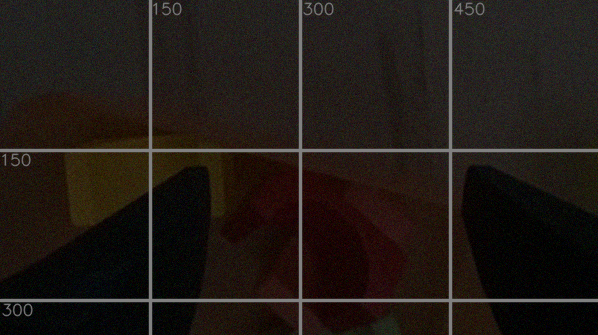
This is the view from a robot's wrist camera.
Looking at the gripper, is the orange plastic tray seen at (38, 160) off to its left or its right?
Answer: Left
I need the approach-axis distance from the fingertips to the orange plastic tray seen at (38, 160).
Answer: Around 87 mm
